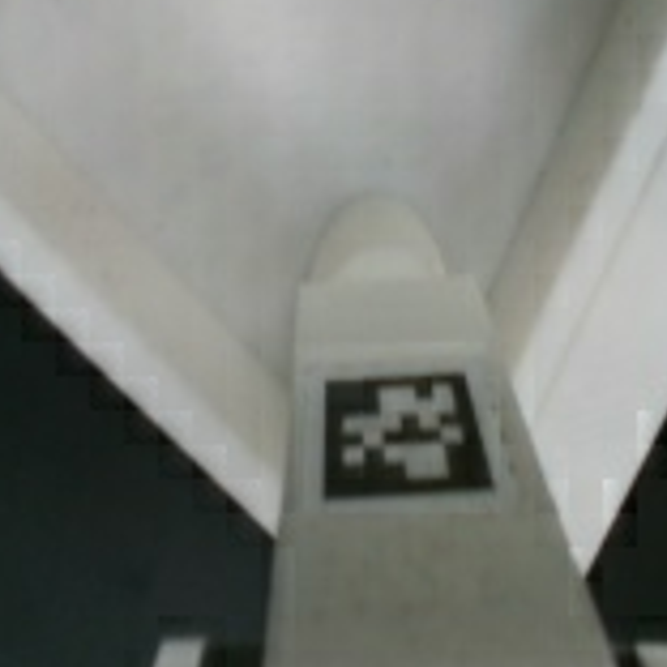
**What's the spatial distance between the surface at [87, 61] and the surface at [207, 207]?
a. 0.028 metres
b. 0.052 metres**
a

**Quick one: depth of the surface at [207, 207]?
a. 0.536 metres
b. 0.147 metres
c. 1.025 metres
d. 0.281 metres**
b

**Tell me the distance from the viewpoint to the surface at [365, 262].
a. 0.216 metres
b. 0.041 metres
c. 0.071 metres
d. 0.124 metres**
d

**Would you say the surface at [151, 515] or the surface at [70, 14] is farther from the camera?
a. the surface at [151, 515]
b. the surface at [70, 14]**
a

